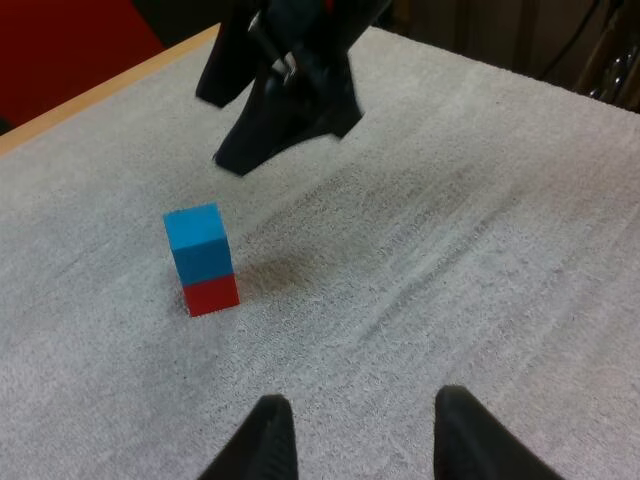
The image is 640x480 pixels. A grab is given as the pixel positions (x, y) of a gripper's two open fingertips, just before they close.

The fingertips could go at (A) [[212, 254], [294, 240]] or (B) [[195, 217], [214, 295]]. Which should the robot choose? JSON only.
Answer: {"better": "B", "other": "finger_hits_object"}

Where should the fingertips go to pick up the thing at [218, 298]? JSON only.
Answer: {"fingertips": [[161, 264], [242, 244]]}

